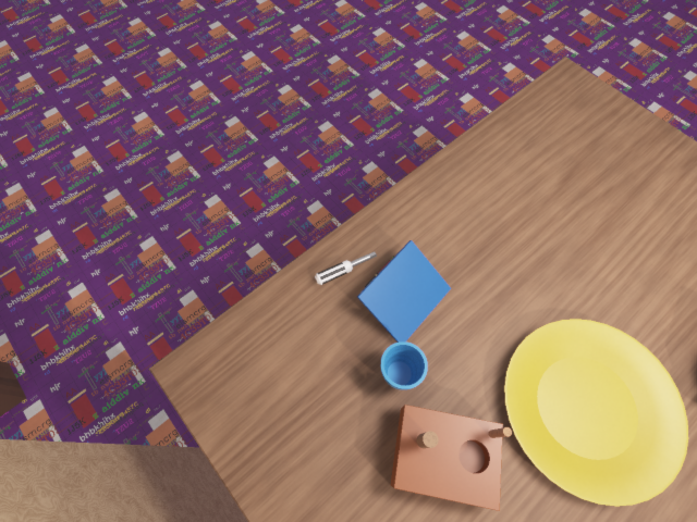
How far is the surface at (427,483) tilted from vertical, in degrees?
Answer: About 90 deg
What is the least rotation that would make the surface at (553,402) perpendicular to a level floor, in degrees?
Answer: About 90 deg
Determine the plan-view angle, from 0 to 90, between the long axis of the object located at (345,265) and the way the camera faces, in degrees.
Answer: About 65 deg
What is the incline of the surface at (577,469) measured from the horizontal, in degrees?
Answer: About 23 deg
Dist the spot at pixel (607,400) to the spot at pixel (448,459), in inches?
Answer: About 8 inches
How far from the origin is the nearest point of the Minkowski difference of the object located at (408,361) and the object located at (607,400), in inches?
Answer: About 4 inches
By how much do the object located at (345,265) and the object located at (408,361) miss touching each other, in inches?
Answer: About 5 inches
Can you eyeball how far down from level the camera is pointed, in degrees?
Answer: About 65 deg
